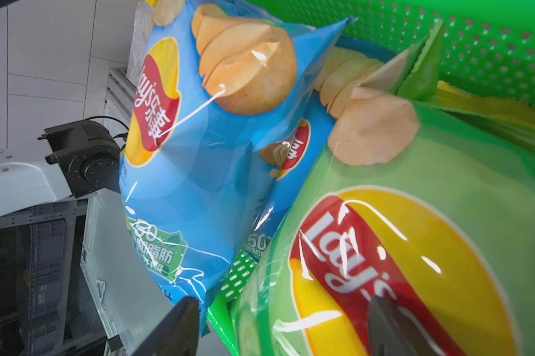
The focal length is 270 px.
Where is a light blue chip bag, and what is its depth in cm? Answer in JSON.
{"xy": [232, 66], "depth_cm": 13.2}
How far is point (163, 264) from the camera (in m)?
0.185
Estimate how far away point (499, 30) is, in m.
0.113
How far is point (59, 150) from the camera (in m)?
0.317
